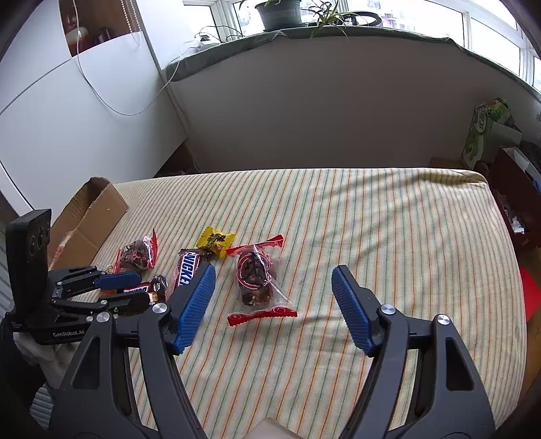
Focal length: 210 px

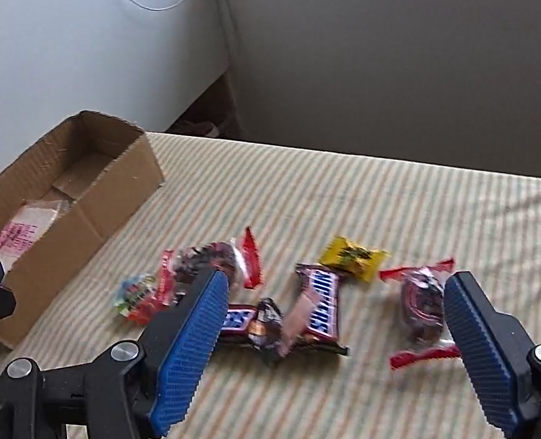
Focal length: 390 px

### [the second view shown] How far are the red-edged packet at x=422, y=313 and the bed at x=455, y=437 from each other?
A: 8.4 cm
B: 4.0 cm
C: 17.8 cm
A: 8.4 cm

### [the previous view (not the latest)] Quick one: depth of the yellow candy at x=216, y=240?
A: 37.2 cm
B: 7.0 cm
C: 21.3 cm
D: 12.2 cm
C: 21.3 cm

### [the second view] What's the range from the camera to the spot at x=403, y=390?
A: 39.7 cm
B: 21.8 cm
B: 21.8 cm

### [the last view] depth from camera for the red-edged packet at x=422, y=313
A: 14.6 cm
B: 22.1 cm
B: 22.1 cm

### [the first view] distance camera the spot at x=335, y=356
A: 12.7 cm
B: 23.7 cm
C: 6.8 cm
A: 12.7 cm

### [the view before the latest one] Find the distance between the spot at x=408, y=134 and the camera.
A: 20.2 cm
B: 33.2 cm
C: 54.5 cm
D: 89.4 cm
C: 54.5 cm

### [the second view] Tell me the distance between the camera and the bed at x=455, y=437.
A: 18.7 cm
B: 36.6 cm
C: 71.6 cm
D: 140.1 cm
A: 18.7 cm

